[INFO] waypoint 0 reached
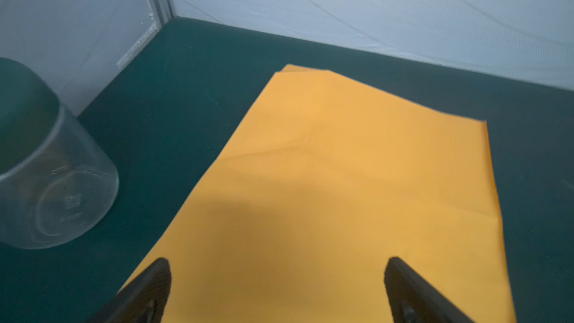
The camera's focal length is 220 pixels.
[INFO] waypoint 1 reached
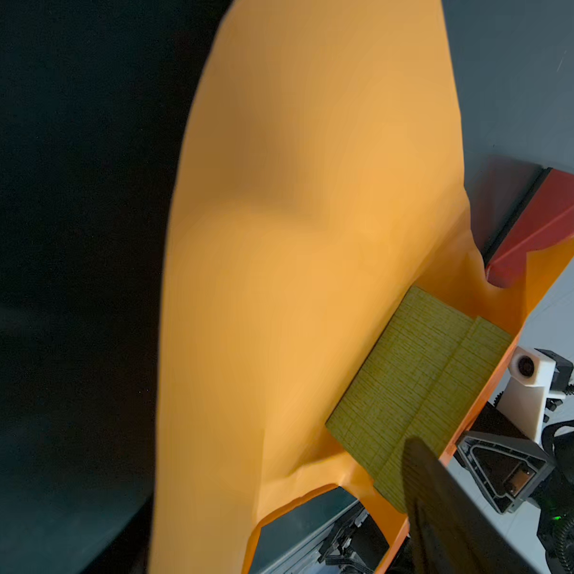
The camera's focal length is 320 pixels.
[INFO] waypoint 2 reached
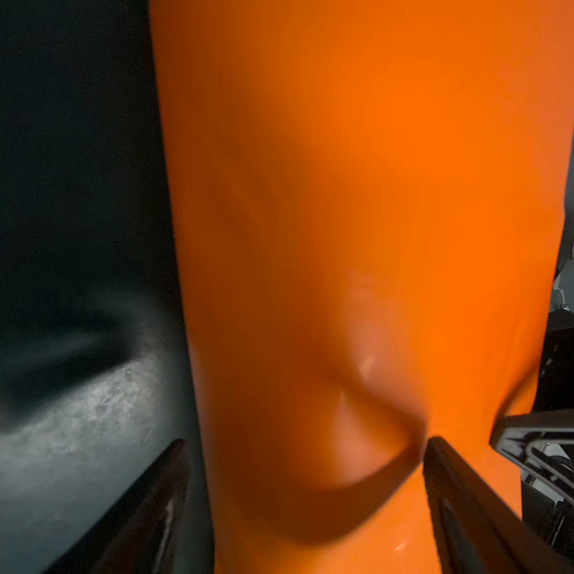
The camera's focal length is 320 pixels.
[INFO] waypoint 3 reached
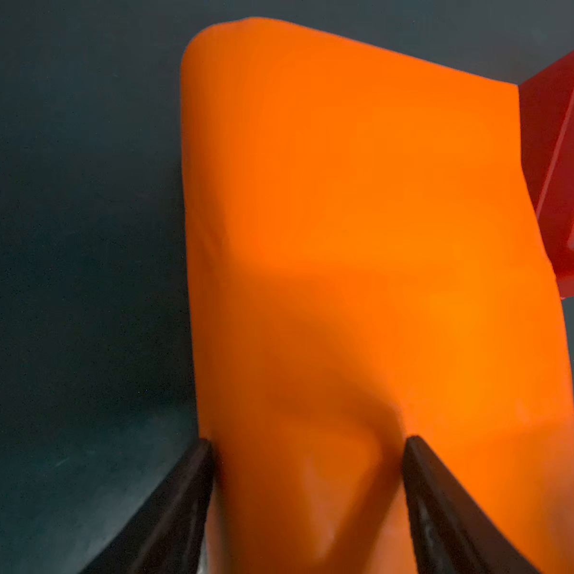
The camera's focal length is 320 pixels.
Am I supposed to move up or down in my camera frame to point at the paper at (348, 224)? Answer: Up.
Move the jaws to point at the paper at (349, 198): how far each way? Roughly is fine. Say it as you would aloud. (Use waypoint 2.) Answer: Right one centimetre; up seven centimetres.
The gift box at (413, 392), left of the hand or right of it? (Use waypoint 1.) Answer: Right.
